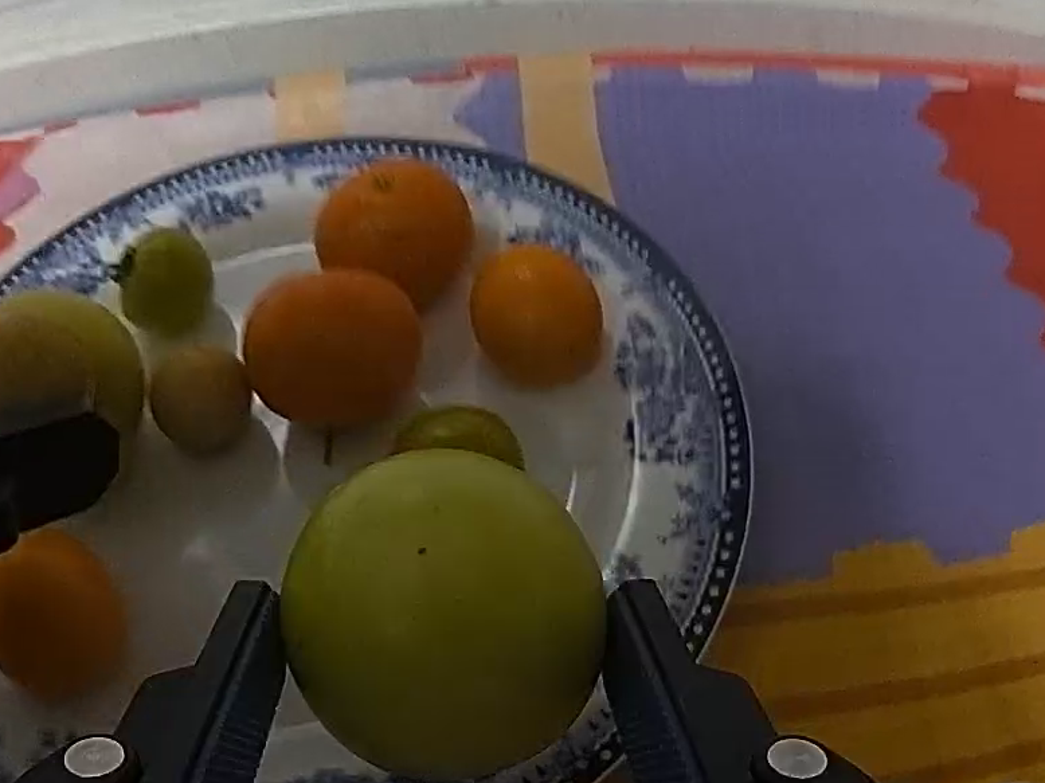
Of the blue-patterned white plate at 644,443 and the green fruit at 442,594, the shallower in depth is the green fruit.
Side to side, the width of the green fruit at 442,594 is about 4.4 centimetres.
